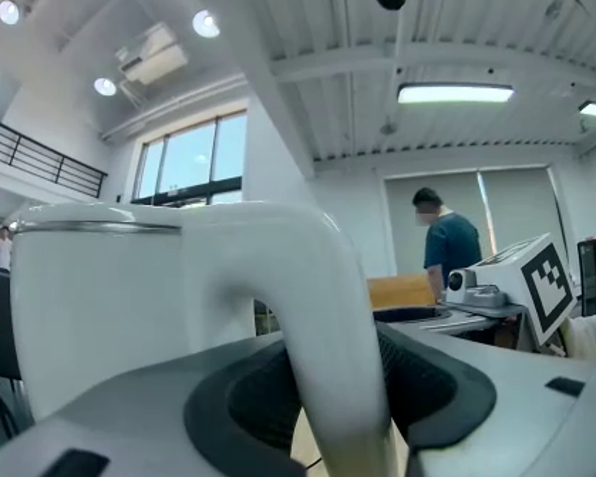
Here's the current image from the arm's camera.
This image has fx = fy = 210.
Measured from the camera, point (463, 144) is 9.3 feet away.
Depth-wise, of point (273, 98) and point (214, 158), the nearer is point (273, 98).
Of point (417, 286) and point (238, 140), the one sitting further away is point (238, 140).
